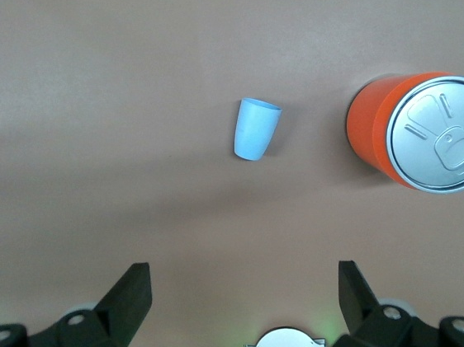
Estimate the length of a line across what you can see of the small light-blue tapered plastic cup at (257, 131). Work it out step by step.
Actual span ≈ 6.9 cm
Edges: (237, 124), (272, 136)
Apparent span = √((272 - 237)² + (136 - 124)²) = 37 px
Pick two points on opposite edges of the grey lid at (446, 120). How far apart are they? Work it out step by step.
Actual span ≈ 16.3 cm
Edges: (446, 77), (446, 192)
Apparent span = 192 - 77 = 115 px
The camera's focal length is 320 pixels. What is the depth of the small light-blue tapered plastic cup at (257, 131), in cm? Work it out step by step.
Depth = focal length · actual span / apparent span = 320 · 6.9 / 37 = 59.7 cm
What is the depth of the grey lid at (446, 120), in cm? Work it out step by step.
Depth = focal length · actual span / apparent span = 320 · 16.3 / 115 = 45.4 cm
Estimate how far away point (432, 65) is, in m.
0.613
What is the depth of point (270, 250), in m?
0.688
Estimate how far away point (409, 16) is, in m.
0.598
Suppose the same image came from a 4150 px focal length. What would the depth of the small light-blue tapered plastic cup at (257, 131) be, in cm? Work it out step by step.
Depth = focal length · actual span / apparent span = 4150 · 6.9 / 37 = 773.9 cm
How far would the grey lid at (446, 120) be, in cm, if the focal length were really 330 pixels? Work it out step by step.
Depth = focal length · actual span / apparent span = 330 · 16.3 / 115 = 46.8 cm
